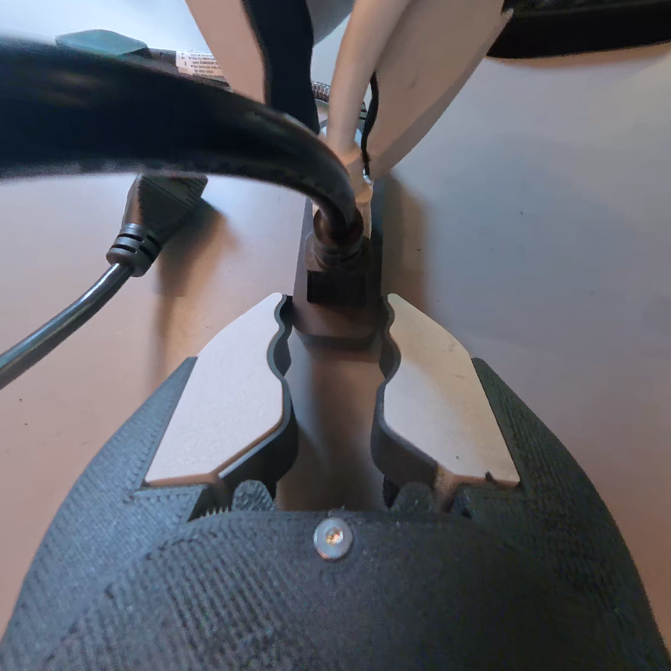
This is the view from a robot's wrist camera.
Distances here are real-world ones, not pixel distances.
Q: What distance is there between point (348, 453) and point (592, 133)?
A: 234 millimeters.
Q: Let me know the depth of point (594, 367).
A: 151 millimeters.
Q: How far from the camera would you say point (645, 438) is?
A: 143 millimeters.
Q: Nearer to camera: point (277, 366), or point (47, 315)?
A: Point (277, 366).
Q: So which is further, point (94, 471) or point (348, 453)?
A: Point (348, 453).
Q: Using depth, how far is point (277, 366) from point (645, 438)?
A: 165 millimeters.
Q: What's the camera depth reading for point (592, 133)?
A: 187 millimeters.
